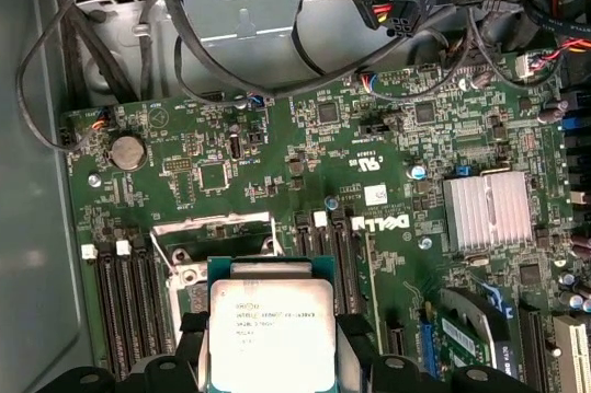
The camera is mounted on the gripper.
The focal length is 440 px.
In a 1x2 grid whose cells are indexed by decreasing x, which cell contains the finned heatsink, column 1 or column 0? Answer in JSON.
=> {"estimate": "column 0"}
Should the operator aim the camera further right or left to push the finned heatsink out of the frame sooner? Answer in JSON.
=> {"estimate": "left"}
